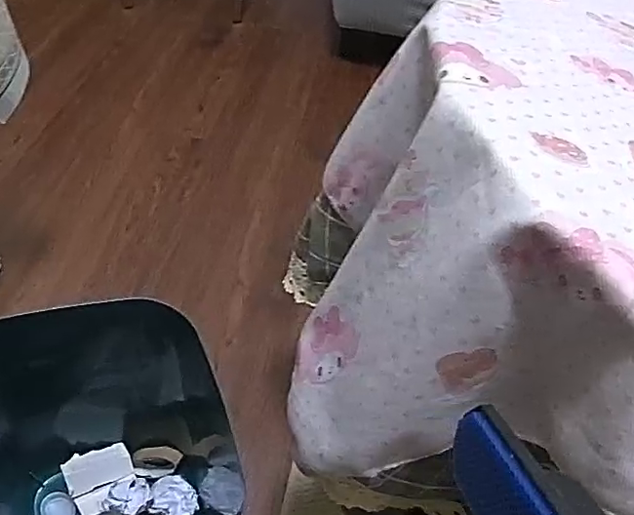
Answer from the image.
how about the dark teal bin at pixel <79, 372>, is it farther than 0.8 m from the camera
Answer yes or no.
No.

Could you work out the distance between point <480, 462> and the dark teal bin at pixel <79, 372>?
About 0.475 m.

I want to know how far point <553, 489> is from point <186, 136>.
About 1.032 m.

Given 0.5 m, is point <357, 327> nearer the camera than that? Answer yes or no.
Yes.

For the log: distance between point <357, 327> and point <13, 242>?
About 0.685 m.

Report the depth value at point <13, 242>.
About 0.829 m.

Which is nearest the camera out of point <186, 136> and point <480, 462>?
Point <480, 462>.

